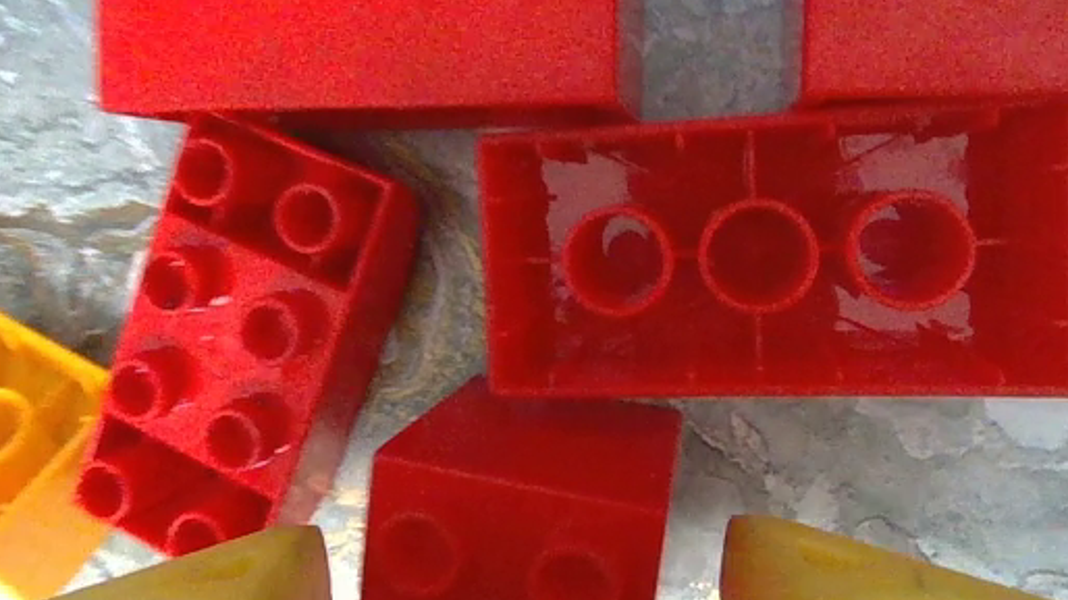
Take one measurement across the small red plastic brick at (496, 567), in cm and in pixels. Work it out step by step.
True span ≈ 3.1 cm
Endpoints: (367, 548), (652, 590)
Span in the image = √((652 - 367)² + (590 - 548)²) = 288 px
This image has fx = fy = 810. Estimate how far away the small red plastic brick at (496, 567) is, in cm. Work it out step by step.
Distance = focal length · true span / span in the image = 810 · 3.1 / 288 = 8.7 cm
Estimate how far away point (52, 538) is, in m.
0.124
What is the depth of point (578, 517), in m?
0.082
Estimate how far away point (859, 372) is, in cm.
9.0
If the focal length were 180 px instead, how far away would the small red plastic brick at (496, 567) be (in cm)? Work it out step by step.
Distance = focal length · true span / span in the image = 180 · 3.1 / 288 = 1.9 cm
